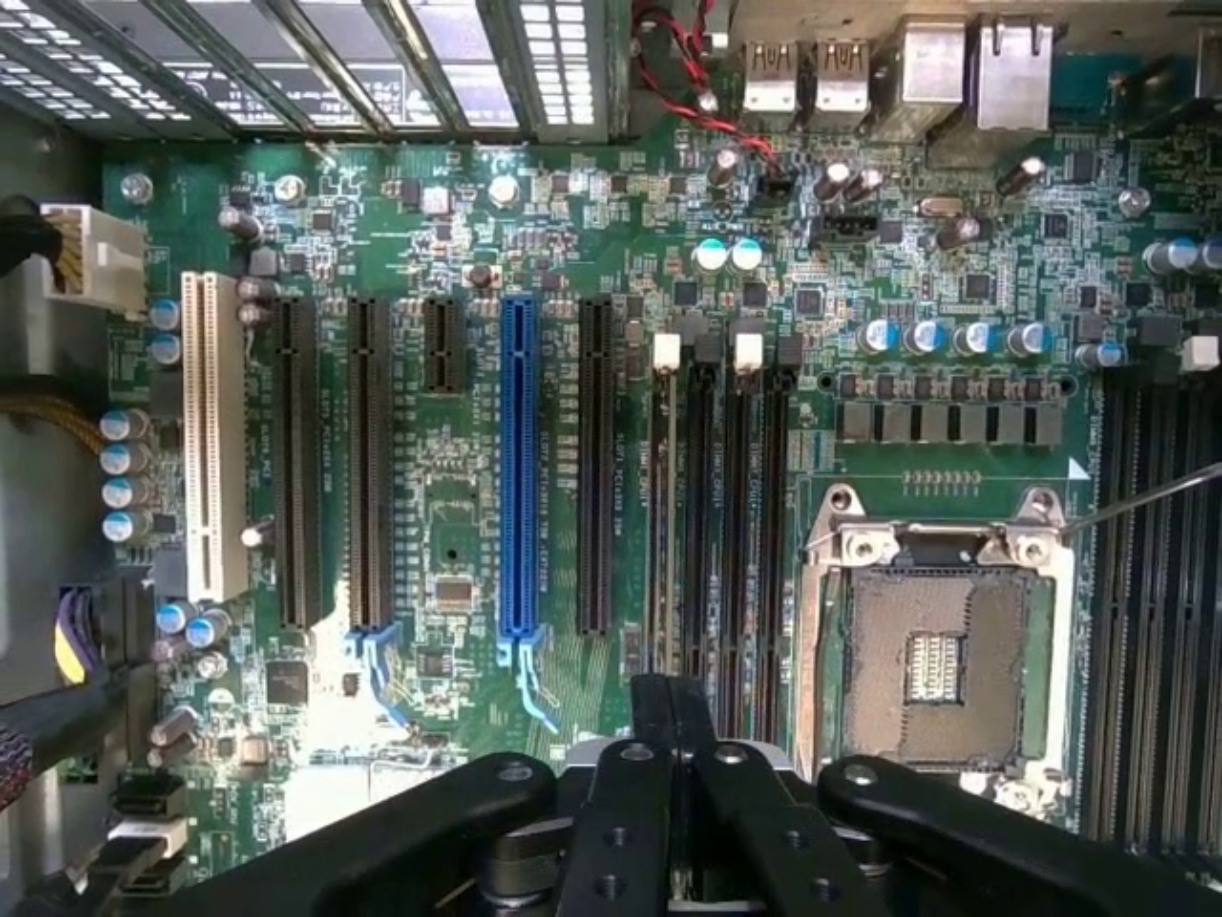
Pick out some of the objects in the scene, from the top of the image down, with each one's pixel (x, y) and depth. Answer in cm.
1. cylindrical capacitor: [724, 165]; 19.1 cm
2. cylindrical capacitor: [1026, 172]; 19.1 cm
3. cylindrical capacitor: [833, 178]; 19.1 cm
4. cylindrical capacitor: [867, 180]; 19.1 cm
5. cylindrical capacitor: [233, 220]; 19.4 cm
6. cylindrical capacitor: [711, 255]; 19.6 cm
7. cylindrical capacitor: [1171, 256]; 19.7 cm
8. cylindrical capacitor: [927, 337]; 19.7 cm
9. cylindrical capacitor: [1032, 339]; 19.7 cm
10. cylindrical capacitor: [970, 339]; 19.7 cm
11. cylindrical capacitor: [1100, 356]; 19.7 cm
12. black PCIe slot: [369, 365]; 19.9 cm
13. black RAM slot: [596, 365]; 20.1 cm
14. black PCIe slot: [294, 398]; 19.9 cm
15. cylindrical capacitor: [115, 425]; 19.9 cm
16. white PCI slot: [214, 447]; 19.4 cm
17. cylindrical capacitor: [128, 457]; 20.0 cm
18. cylindrical capacitor: [119, 526]; 20.0 cm
19. cylindrical capacitor: [209, 627]; 20.3 cm
20. cylindrical capacitor: [178, 723]; 20.8 cm

